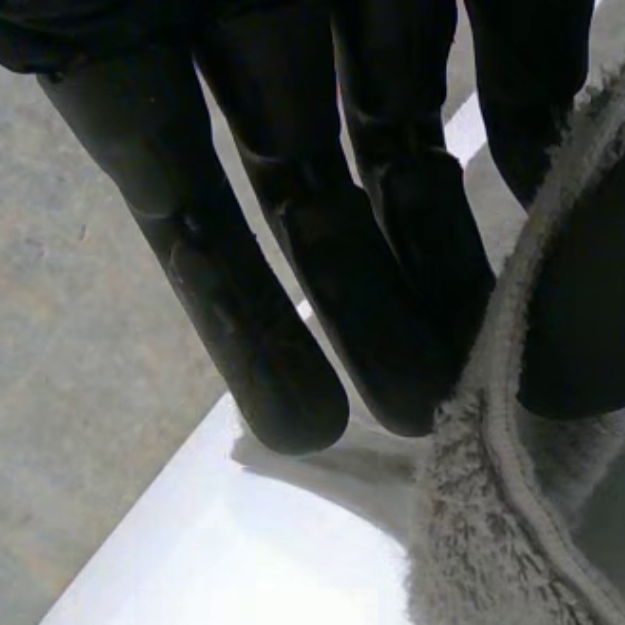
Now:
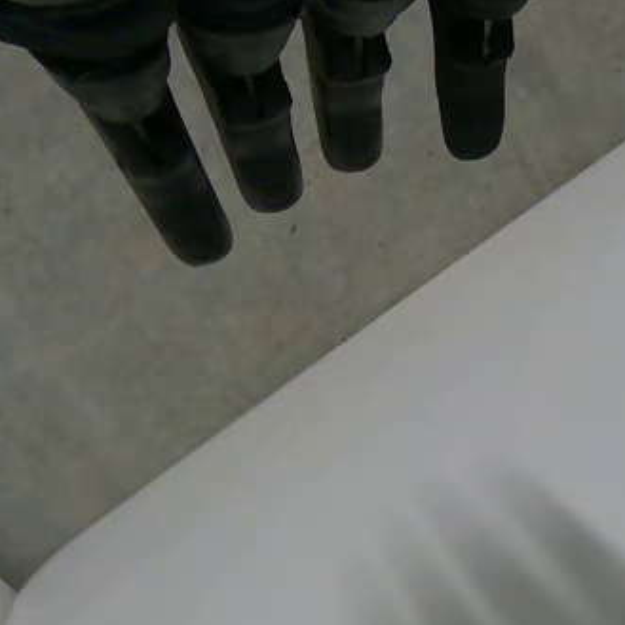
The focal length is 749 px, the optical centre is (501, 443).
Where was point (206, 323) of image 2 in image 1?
[117, 359]
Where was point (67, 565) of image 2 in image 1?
out of view
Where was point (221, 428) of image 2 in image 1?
[165, 461]
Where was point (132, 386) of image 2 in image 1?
[60, 443]
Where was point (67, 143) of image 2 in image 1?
out of view
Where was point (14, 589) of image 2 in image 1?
out of view
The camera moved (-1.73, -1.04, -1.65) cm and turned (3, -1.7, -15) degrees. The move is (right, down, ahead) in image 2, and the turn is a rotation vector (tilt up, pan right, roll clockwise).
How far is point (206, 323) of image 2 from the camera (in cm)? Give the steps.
In image 1: (117, 359)
Lens distortion: small
Without the rotation = (117, 359) rotated by (-3, 1.7, 15) degrees = (176, 308)
Shift in x = 176 - 206 = -30 px
Pixels from centre = 176 - 501 = -325 px
Depth = (focal length * move right - pixels from centre * move ahead) / shift = (749 * (-1.73) - (-325) * (-1.65)) / (-30) = (-1295.77 - 536.25) / (-30) = -1832.02 / (-30) = 61.1 cm
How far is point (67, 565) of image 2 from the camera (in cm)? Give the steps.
In image 1: out of view, so can't triangulate
Depth by eye: about 57.3 cm
